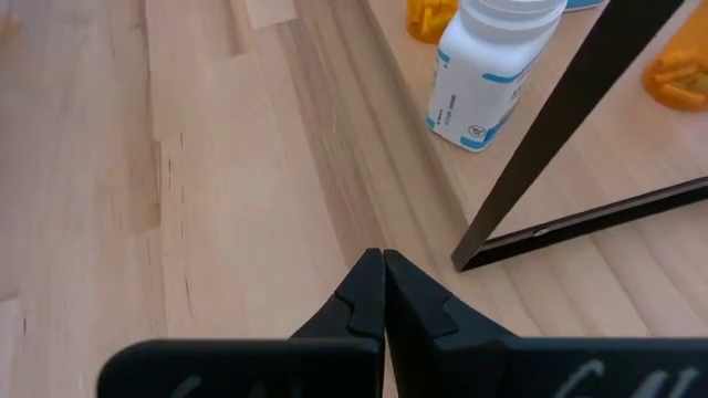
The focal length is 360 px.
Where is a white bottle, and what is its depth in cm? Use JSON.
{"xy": [486, 72], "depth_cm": 14.3}
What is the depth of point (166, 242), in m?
0.235
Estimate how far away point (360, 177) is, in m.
0.244
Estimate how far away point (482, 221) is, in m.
0.150
